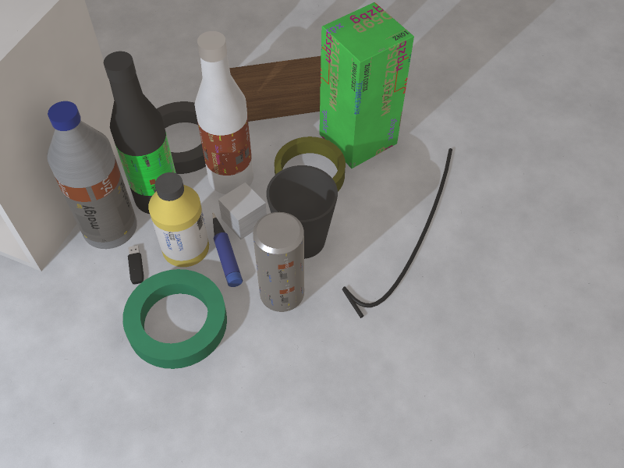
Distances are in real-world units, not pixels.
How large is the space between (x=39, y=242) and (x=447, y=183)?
20.38 inches

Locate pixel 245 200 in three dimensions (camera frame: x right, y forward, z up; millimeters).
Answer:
(-82, 864, 41)

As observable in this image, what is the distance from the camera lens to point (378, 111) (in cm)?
88.4

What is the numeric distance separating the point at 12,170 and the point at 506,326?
0.574 metres

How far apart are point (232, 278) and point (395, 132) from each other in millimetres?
302

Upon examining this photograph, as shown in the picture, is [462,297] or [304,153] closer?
[462,297]

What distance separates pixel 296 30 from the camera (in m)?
1.102

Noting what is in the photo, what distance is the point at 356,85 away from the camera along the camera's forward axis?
82.2 centimetres

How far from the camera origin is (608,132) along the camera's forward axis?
0.986 meters

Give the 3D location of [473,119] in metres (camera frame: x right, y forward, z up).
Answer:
(0.229, 0.998, 0.162)

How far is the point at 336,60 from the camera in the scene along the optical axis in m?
0.834

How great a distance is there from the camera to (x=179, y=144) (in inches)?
38.16

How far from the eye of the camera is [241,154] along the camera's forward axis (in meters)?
0.866

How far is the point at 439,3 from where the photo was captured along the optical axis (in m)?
1.141

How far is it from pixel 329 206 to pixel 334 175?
0.114 metres

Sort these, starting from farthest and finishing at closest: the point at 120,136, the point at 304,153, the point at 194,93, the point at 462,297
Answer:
the point at 194,93 > the point at 304,153 > the point at 462,297 > the point at 120,136
